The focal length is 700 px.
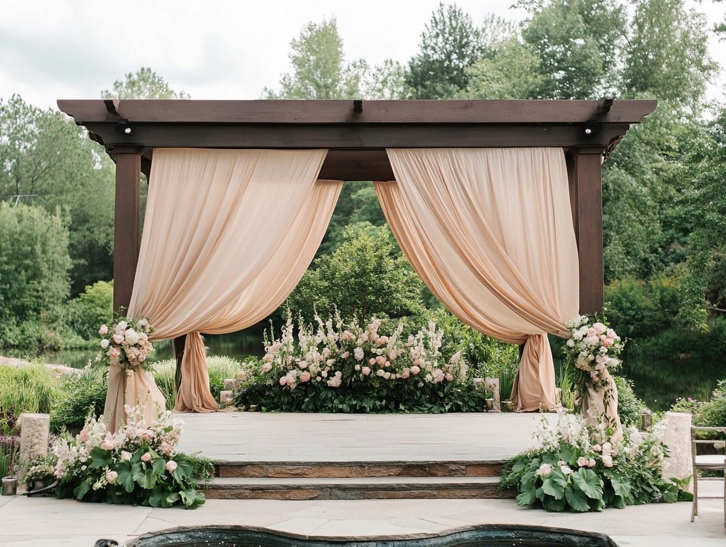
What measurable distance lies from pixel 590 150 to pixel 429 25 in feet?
62.6

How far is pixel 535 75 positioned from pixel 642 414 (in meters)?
12.3

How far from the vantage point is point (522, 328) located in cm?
574

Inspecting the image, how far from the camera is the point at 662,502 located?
4.76 m

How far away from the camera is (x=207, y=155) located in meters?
5.55

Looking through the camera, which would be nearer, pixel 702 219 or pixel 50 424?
pixel 50 424

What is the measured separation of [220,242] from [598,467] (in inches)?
126

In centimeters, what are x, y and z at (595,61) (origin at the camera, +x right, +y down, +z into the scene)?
(541, -493, 1628)

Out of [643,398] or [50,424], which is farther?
[643,398]

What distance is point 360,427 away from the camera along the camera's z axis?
21.3 ft

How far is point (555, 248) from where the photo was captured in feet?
17.9

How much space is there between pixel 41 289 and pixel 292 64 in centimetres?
1128

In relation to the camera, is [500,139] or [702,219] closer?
[500,139]

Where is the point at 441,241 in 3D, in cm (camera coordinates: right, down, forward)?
(61, -25, 545)

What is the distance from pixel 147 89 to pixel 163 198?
2135 cm

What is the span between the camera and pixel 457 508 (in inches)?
179

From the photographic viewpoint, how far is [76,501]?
4746 millimetres

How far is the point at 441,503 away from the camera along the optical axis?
473 centimetres

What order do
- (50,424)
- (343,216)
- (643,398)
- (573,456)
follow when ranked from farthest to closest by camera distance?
(343,216) > (643,398) > (50,424) > (573,456)

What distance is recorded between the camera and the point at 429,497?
486 centimetres

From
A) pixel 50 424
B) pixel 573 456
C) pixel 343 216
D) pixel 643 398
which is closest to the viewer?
pixel 573 456

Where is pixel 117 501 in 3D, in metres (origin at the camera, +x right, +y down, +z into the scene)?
(-1.63, 1.52, 4.66)

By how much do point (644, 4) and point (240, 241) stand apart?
1608cm
